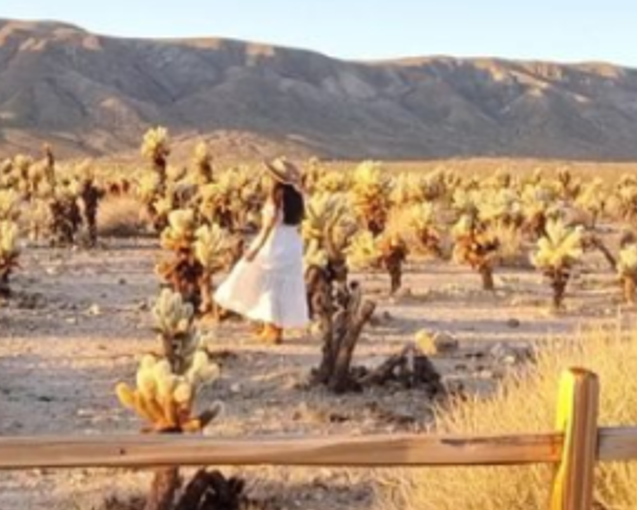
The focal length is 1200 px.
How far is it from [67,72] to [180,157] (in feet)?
69.9

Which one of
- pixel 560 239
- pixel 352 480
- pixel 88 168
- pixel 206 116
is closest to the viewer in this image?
pixel 352 480

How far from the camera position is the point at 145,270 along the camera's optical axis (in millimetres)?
17837

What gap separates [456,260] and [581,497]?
1628cm

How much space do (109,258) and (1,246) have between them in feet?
12.9

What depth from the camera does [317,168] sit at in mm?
30223

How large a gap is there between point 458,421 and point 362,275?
10595mm

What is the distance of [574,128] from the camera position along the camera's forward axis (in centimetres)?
7786

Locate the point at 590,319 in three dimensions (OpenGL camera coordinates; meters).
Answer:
(3.26, -0.77, -14.75)

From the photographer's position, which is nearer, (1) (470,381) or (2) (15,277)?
(1) (470,381)

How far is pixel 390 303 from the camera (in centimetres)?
1577

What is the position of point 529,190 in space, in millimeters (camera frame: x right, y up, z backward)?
(4456, 1387, -25853)

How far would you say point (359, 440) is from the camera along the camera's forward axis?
14.8ft

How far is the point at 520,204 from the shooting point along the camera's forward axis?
76.8ft

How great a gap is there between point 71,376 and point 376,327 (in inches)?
163

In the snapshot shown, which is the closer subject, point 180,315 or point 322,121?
point 180,315

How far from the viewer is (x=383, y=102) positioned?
261 ft

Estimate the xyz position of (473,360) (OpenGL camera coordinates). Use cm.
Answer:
(152, -103, -1207)

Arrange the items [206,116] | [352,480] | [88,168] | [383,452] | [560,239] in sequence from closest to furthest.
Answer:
1. [383,452]
2. [352,480]
3. [560,239]
4. [88,168]
5. [206,116]

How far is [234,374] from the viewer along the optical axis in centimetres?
1114

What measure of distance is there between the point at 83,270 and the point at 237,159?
32.6 meters

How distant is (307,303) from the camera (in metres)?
13.3

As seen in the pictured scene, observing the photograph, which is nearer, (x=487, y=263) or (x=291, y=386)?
(x=291, y=386)
